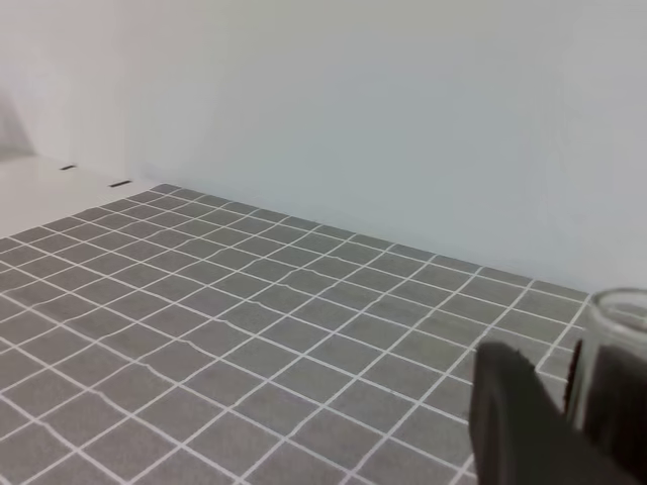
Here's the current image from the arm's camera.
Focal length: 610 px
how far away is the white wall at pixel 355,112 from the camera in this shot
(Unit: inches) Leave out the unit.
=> 24.1
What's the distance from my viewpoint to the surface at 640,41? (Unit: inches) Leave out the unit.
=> 17.4
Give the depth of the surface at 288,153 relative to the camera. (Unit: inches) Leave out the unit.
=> 27.1
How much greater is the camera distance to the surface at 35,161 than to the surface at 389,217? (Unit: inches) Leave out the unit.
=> 14.8
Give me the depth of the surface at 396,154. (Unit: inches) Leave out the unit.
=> 23.6
